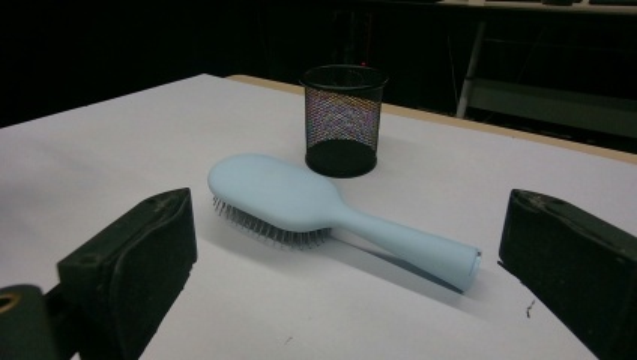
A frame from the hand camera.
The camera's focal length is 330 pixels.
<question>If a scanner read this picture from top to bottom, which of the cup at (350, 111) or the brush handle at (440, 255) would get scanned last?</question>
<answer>the brush handle</answer>
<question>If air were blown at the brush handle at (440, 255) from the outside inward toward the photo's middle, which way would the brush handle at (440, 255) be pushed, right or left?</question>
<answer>left</answer>
